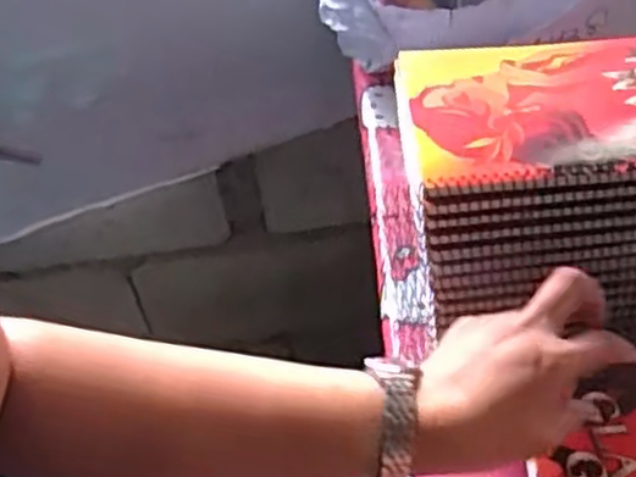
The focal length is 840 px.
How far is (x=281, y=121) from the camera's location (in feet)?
3.627

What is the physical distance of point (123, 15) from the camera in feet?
3.424

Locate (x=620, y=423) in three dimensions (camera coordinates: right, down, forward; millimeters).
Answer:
(179, 111, 473)

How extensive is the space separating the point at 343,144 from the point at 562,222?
72.2 centimetres

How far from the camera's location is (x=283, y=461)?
417 mm

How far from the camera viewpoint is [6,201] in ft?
3.814

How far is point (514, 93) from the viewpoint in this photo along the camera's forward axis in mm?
532

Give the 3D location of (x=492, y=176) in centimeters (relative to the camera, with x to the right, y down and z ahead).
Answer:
(10.2, -3.6, 47.8)

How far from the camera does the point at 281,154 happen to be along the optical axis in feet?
4.068

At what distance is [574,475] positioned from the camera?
458 mm

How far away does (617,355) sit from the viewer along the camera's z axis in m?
0.448

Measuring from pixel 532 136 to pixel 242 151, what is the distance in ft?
2.237

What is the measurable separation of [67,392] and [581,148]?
0.309 metres

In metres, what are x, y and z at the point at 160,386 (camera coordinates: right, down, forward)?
(-0.072, 0.070, 0.418)

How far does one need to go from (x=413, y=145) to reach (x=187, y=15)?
0.609m

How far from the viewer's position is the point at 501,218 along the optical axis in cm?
49.0
